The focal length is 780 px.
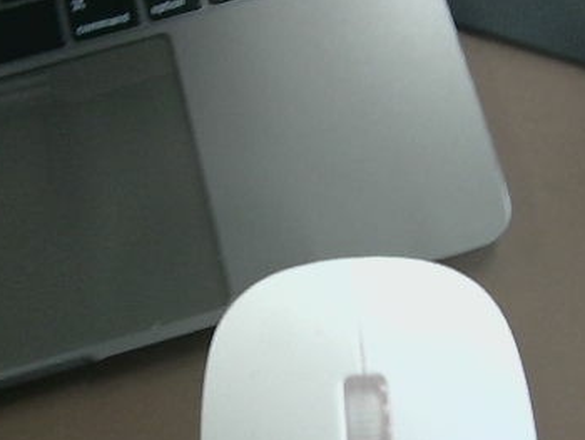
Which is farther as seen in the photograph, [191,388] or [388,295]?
[191,388]

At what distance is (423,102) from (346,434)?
5.70 inches

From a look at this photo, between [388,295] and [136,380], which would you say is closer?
[388,295]

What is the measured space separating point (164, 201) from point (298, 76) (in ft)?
0.18

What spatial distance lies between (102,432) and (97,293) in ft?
0.13

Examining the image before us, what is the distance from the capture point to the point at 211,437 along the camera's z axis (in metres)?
0.12

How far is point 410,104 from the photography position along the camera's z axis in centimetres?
23.9

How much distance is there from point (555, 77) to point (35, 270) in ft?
0.56

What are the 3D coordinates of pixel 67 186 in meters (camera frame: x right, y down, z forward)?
(-0.067, -0.010, 0.237)

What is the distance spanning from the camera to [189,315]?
0.750 ft

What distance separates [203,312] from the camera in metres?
0.23

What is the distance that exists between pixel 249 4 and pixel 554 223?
0.378 feet

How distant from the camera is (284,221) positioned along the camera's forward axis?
0.768 ft

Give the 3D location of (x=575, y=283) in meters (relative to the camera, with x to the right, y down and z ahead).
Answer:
(0.084, 0.019, 0.228)

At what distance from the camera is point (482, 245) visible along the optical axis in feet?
0.75

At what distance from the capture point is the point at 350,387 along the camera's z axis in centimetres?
11.7

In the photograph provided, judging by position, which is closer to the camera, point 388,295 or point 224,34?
point 388,295

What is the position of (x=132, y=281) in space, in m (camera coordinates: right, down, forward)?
(-0.047, 0.018, 0.232)

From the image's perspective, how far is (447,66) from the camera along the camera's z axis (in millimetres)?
240

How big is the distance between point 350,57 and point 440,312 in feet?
0.45

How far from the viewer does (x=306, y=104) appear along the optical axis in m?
0.24
